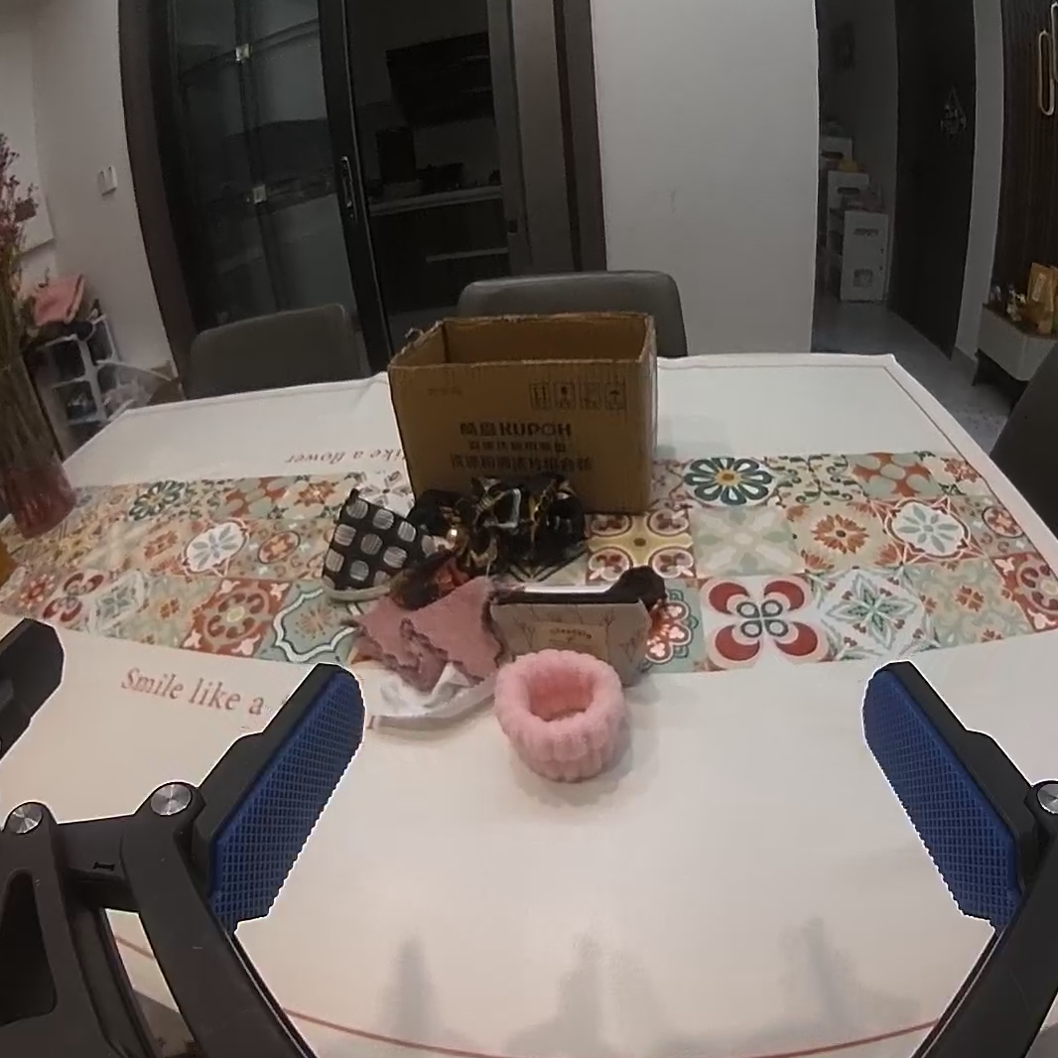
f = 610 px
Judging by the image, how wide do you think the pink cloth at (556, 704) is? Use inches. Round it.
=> Around 3 inches.
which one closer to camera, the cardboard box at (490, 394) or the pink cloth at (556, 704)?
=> The pink cloth.
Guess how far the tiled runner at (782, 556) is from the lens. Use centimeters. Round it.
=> Around 51 centimeters.
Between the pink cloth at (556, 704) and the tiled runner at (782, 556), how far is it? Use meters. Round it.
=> Around 0.24 meters.
